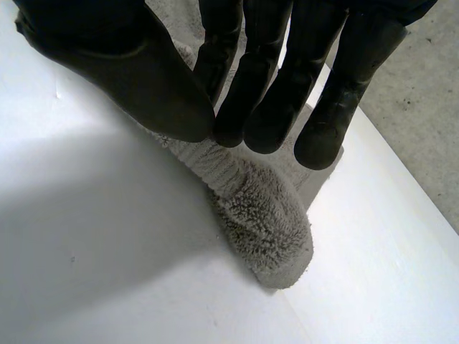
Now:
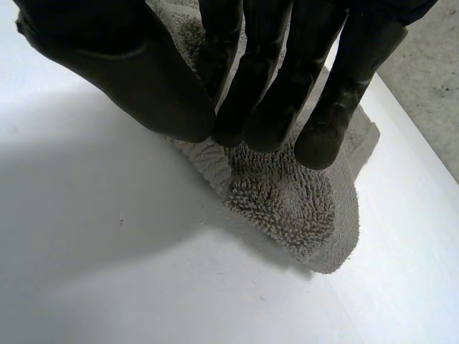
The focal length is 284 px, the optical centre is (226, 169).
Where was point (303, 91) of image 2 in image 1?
on the gripper
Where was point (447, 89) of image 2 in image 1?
[408, 102]
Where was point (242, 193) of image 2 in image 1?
moved
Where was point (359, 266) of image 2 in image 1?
[319, 280]
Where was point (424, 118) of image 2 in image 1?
[391, 130]
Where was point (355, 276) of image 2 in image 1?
[314, 291]
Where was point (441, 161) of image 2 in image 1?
[408, 170]
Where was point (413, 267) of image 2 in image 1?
[374, 277]
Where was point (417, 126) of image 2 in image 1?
[384, 137]
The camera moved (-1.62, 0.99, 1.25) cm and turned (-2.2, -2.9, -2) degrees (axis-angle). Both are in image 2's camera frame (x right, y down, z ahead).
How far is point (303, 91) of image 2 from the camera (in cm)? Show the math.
Same point in image 1: it moves with the camera, so can't triangulate
Depth by eye ≈ 11.6 cm
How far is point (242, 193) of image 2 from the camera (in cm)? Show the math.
Same point in image 1: it moved, so can't triangulate
Depth by eye ≈ 14.3 cm
